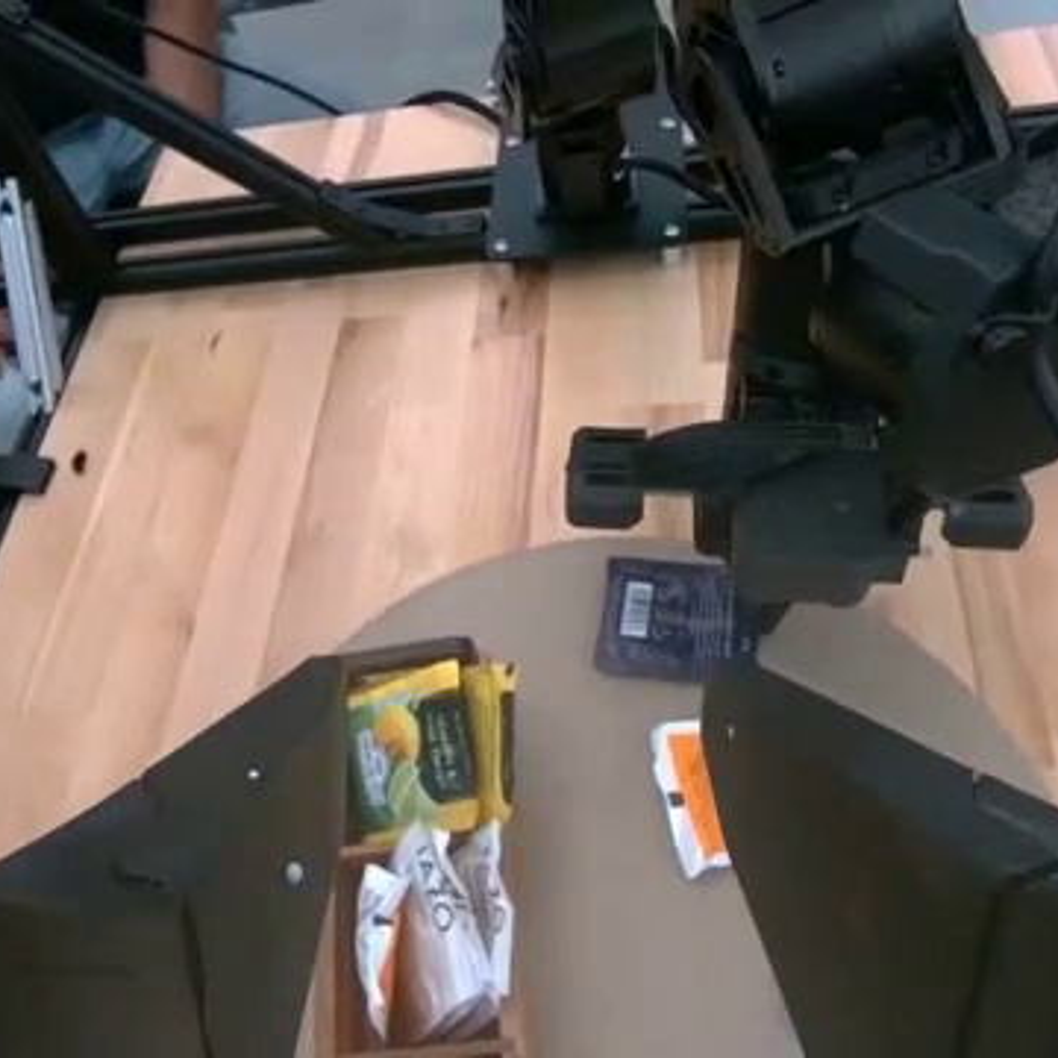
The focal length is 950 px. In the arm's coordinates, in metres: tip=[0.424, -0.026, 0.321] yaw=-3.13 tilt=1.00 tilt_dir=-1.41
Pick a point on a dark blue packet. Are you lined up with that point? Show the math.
Dark blue packet: at (668, 618)
Where the gripper would land, going straight down: below the image
Error right in the image ≈ 0.030 m
Error up in the image ≈ 0.189 m
Image right, in the arm's axes = (cos(yaw), sin(yaw)) = (cos(-3.13), sin(-3.13)) = (-1.000, -0.012)
Image up, in the arm's axes = (-sin(yaw), cos(yaw)) = (0.012, -1.000)
Move = error right * image right + error up * image up = 0.030 * (-1.000, -0.012) + 0.189 * (0.012, -1.000) = (-0.028, -0.189) m
New position = tip + move = (0.424, -0.026) + (-0.028, -0.189) = (0.396, -0.215) m
Distance to move = sqrt((-0.028)^2 + (-0.189)^2) = 0.191 m
Lined up (within 0.02 m)? 0.191 >= 0.02, so no
